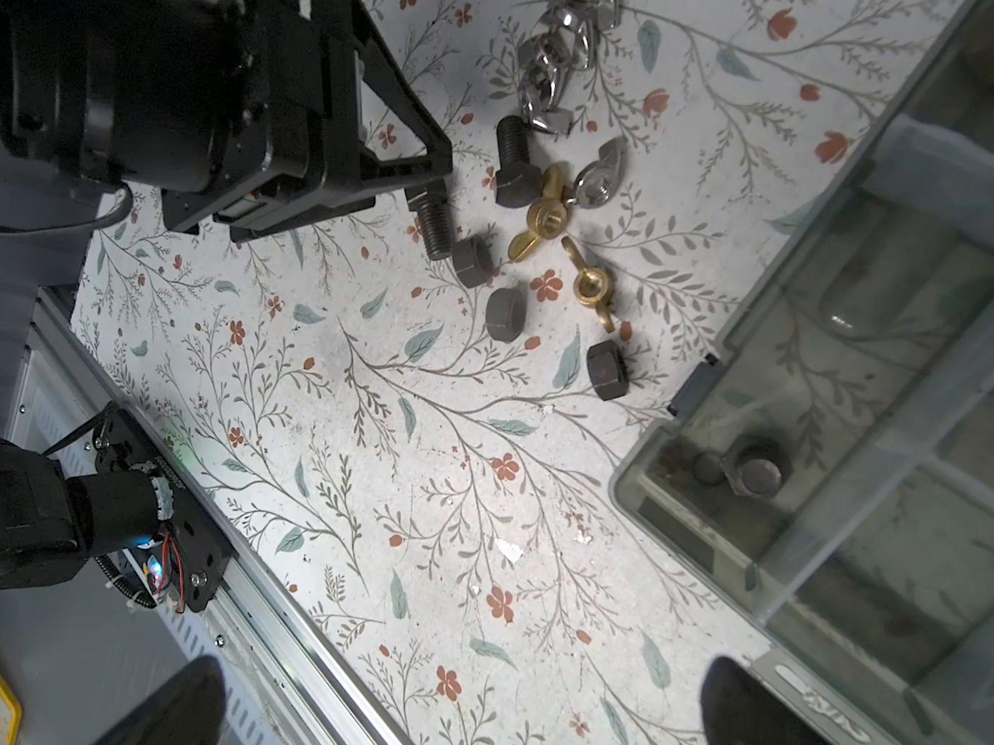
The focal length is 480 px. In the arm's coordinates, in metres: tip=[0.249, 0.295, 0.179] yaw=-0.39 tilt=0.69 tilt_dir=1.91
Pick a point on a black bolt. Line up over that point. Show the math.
Black bolt: pixel (752, 468)
Where the gripper would land: (623, 522)
Offset right in the image ≈ 0.055 m
Offset up in the image ≈ 0.031 m
Image right, in the arm's axes = (cos(yaw), sin(yaw)) = (cos(-0.39), sin(-0.39)) = (0.925, -0.380)
Image up, in the arm's axes = (-sin(yaw), cos(yaw)) = (0.380, 0.925)
Move = offset right × image right + offset up × image up = 0.055 × (0.925, -0.380) + 0.031 × (0.380, 0.925) = (0.063, 0.008) m
Target = tip + move = (0.249, 0.295) + (0.063, 0.008) = (0.312, 0.303) m
Length of the move = √(0.063² + 0.008²) = 0.064 m
Lined up before the move (within 0.02 m)? 0.064 ≥ 0.02, so no
